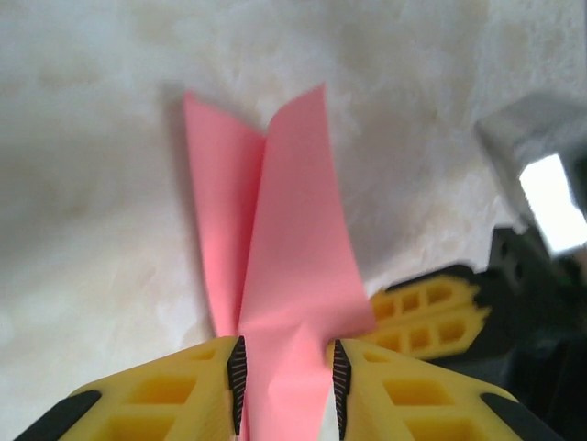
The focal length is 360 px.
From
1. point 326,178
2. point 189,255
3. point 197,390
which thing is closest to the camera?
point 197,390

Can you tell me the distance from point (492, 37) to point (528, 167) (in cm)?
28.2

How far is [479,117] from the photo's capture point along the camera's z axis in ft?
0.98

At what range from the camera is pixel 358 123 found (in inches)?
8.35

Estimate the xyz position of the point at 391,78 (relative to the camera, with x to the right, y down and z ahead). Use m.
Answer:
(0.066, -0.093, 0.230)

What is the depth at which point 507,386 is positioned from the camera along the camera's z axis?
0.379 ft

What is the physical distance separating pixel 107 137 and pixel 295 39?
10.7 centimetres

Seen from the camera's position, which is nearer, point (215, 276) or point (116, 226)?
point (116, 226)

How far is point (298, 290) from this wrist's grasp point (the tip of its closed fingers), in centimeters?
4.5

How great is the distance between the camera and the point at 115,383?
6.6cm

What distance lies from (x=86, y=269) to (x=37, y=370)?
36 millimetres

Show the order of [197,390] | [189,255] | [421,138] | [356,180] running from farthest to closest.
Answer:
[421,138] → [356,180] → [189,255] → [197,390]

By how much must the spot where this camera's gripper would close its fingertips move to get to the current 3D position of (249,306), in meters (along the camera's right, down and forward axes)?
(-0.016, -0.001, 0.052)

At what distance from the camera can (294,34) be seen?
7.19 inches

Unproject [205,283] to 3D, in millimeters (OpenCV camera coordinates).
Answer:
(-35, 26, 156)

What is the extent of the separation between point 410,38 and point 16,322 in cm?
26.4

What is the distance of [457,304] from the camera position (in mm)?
136

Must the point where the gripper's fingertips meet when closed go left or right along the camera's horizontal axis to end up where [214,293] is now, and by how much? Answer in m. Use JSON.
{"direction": "left", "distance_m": 0.033}

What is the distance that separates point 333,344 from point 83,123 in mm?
127

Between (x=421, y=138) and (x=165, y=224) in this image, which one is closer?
(x=165, y=224)

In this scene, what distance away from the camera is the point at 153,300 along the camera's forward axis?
0.471 ft

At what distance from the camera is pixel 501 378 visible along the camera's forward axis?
11.2 centimetres

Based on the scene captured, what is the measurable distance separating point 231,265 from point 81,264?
0.06 meters

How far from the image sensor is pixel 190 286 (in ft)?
0.50

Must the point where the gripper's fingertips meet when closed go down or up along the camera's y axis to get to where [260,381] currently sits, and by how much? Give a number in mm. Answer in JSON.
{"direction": "down", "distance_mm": 33}

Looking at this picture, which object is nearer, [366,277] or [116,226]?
[116,226]

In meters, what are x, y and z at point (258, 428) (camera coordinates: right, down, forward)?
(-0.013, 0.089, 0.156)
